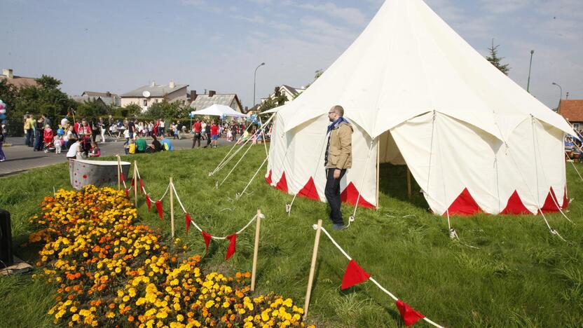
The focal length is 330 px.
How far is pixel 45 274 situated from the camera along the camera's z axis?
3.62 meters

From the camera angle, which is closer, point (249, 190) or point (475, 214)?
point (475, 214)

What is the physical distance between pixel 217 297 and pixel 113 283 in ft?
4.26

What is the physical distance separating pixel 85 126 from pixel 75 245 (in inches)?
443

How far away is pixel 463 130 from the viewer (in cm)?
564

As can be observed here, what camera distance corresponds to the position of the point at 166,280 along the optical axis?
3.44 m

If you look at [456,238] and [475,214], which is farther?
[475,214]

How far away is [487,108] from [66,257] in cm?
660

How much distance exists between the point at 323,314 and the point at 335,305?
0.14m

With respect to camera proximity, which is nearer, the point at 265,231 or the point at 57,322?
the point at 57,322

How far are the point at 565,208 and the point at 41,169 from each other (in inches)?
502

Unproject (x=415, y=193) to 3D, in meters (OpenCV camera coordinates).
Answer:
(2.78, 0.65, 7.47)

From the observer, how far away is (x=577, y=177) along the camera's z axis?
32.9 feet

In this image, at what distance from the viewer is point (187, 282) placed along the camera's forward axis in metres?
3.37

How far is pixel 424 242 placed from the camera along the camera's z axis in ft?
14.9

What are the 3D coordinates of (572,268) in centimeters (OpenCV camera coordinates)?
(302, 112, 358)

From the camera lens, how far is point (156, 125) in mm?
26000

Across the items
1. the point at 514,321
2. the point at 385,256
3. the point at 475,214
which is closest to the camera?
the point at 514,321

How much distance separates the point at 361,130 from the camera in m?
6.00

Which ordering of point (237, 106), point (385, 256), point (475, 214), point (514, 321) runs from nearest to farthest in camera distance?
point (514, 321) < point (385, 256) < point (475, 214) < point (237, 106)

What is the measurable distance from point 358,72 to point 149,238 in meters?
4.93

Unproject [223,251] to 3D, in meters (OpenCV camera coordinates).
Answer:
(-0.85, 1.10, 4.19)

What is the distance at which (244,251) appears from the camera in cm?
419
